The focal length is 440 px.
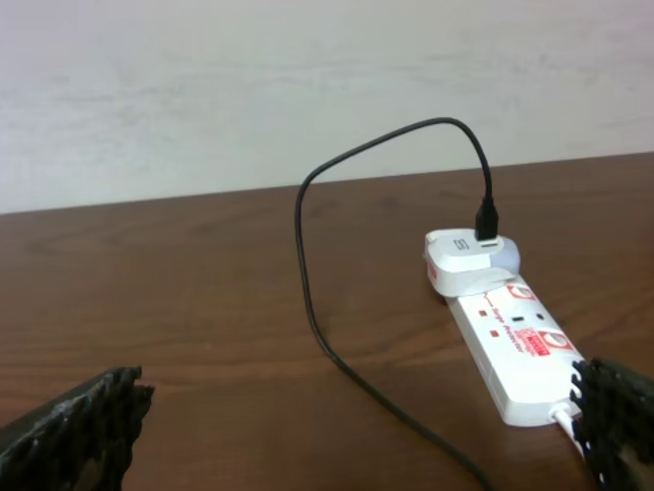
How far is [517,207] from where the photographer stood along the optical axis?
501mm

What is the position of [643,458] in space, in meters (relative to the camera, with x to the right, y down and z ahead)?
(0.051, 0.034, 0.067)

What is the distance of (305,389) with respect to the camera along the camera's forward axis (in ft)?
1.005

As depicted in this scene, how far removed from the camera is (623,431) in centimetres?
7.2

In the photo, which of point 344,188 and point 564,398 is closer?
point 564,398

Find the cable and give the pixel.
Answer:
[305,274]

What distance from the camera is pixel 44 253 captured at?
1.697ft

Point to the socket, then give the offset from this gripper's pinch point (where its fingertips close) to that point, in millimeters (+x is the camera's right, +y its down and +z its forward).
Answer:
(515, 347), offset (121, 33, 192)

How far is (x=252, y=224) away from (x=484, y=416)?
341 millimetres

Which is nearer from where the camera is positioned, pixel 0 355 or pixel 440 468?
pixel 440 468

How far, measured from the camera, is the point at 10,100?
1.812 feet

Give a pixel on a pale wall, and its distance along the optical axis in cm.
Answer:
[324, 94], 56.3 cm

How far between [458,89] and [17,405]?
55.9 centimetres

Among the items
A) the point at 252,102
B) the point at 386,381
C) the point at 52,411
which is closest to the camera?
the point at 52,411

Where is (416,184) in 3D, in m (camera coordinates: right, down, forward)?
(0.118, -0.080, 0.578)

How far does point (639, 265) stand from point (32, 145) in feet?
2.323

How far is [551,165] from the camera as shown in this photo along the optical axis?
604mm

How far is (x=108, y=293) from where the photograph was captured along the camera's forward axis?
0.432m

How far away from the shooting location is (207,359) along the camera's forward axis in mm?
342

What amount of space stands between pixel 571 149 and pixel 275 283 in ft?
1.554
